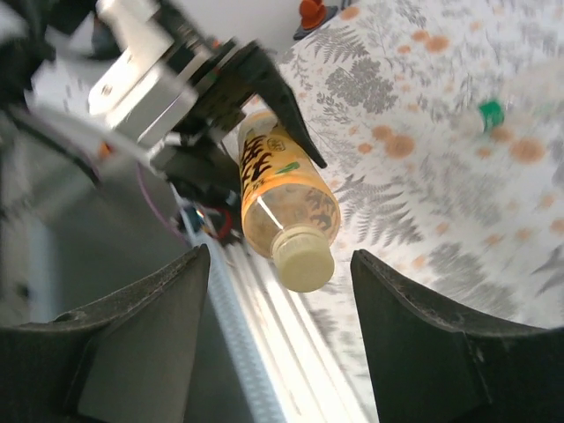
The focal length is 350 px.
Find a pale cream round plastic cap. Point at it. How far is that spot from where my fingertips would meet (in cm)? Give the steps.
Where the fingertips would meet: pixel (279, 254), depth ≈ 14.9 cm
Pale cream round plastic cap: pixel (302, 257), depth ≈ 17.3 cm
Forward = object depth - fingertip depth = 17.3 - 14.9 = 2.4 cm
Right of the fingertips ≈ 1.1 cm
Down from the fingertips ≈ 0.5 cm
Straight-line distance = √(forward² + right² + down²) = √(2.4² + 1.1² + 0.5²) = 2.7 cm
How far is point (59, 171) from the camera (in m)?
0.887
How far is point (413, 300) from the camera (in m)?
0.088
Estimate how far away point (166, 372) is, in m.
0.097
